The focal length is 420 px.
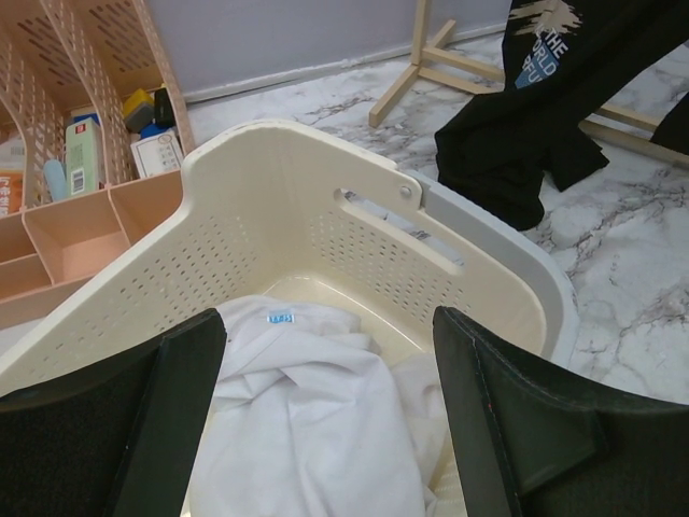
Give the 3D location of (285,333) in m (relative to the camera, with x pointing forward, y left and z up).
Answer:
(0.356, 0.053, -0.058)

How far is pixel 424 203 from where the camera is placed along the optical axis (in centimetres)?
28.3

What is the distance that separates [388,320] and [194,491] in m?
0.221

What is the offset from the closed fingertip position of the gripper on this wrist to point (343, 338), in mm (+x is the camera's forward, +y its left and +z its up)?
(213, -3, -45)

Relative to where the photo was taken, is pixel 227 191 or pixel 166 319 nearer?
pixel 227 191

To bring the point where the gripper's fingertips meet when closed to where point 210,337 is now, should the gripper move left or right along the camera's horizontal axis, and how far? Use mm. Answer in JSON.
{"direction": "left", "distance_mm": 36}

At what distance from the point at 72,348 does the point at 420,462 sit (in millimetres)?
262

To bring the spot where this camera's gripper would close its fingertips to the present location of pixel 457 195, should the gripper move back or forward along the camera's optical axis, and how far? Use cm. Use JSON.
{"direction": "forward", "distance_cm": 11.7}

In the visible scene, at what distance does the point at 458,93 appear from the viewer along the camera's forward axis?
24.55 inches

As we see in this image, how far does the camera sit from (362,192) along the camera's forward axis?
1.013 ft

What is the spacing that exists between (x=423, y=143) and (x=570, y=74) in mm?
212

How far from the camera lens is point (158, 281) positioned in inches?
12.47

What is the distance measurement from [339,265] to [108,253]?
253 mm

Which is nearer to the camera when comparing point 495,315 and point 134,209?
point 495,315

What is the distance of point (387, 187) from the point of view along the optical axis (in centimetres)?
29.1

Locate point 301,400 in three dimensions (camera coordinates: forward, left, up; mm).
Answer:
(340, 38, -110)

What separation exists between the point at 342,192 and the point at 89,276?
0.266 meters

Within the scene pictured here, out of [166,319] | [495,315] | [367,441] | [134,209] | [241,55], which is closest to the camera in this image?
[495,315]

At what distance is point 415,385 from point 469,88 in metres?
0.454

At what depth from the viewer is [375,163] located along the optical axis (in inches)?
11.11

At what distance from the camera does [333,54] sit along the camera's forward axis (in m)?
0.673

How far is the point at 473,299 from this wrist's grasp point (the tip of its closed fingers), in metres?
0.185

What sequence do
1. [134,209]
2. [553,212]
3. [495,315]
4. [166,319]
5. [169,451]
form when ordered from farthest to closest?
[553,212]
[134,209]
[166,319]
[495,315]
[169,451]

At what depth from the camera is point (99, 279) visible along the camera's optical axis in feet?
0.908

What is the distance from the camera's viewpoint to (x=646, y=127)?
523 millimetres

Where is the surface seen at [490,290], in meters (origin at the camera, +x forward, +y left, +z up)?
(0.284, -0.096, -0.018)
